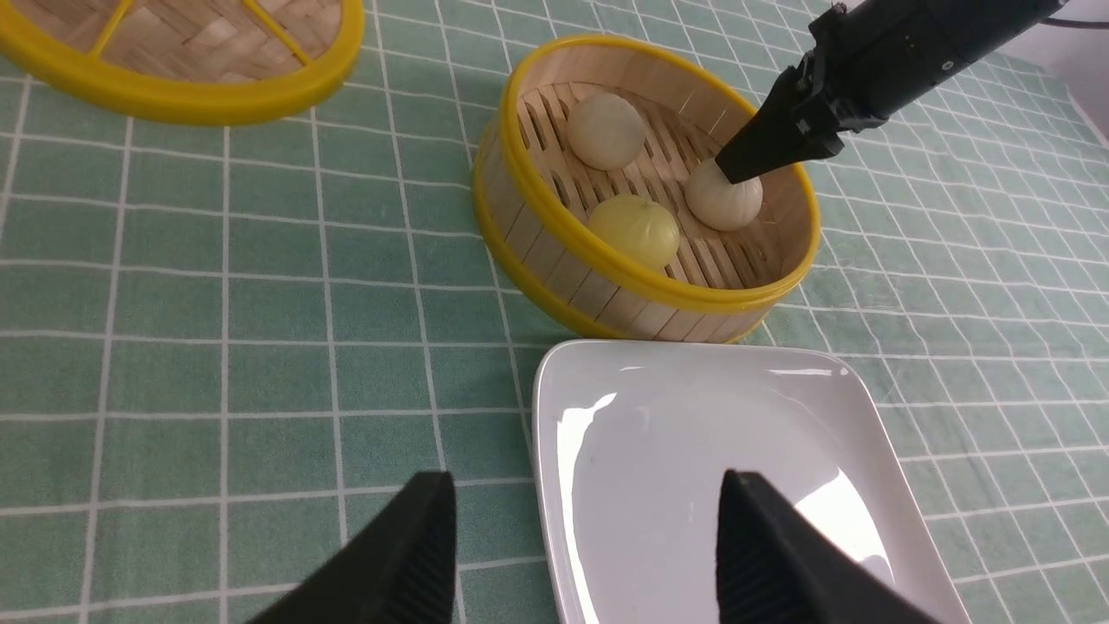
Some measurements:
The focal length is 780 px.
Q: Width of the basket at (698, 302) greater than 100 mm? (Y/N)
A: Y
